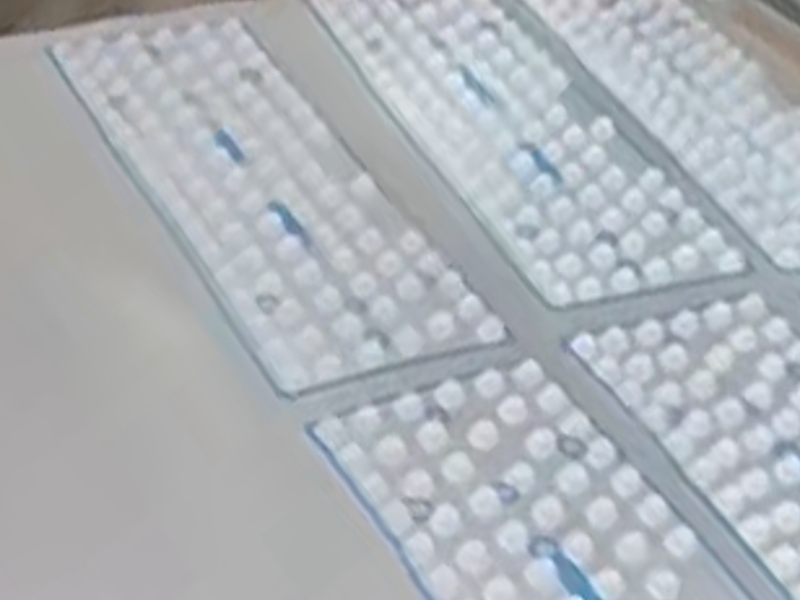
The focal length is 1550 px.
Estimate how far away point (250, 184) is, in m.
0.70
